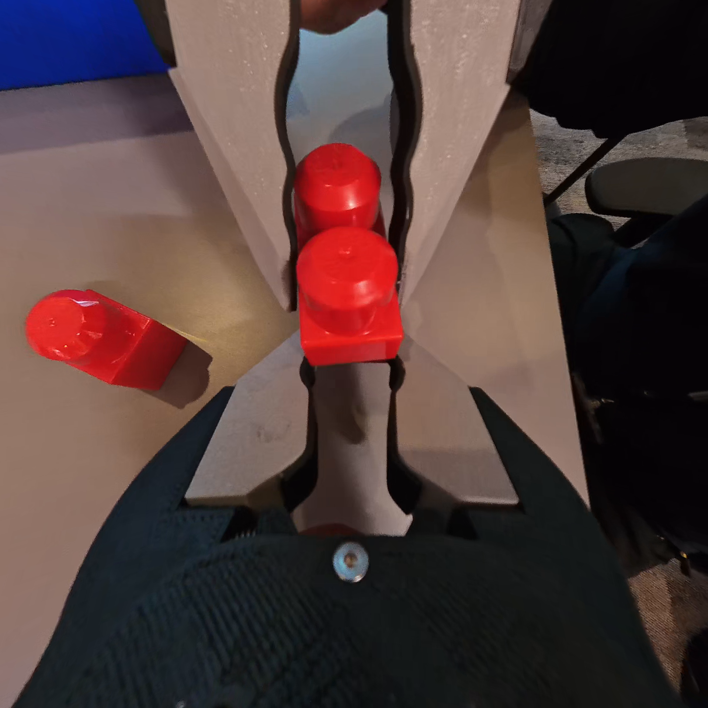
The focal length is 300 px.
[request] Work out whether the red two-stud block near [346, 291] or the beige table near [114, 230] is the more distant one.
[reply] The beige table, I'd say.
[request] How far is point [572, 466] away from the red one-stud block near [102, 342]? Roughly is fine.
[reply] About 242 mm.
[request] Between the chair near [644, 184] and the red one-stud block near [102, 342], which is at greater depth?
[reply] The farther one is the chair.
[request] Is point [337, 173] nearer to the camera than point [14, 86], or the other way round?
[reply] Point [337, 173] is nearer.
[request] Looking at this photo, is point [616, 520] farther from the camera than point [352, 298]?
[reply] yes
[request] Is it point [679, 670] or point [374, 51] that's closer to the camera?
[reply] The closer one is point [374, 51].
[request] Could you estimate how far point [572, 466] is from the camera? Roughly is fine.
[reply] It's roughly 174 mm from the lens.
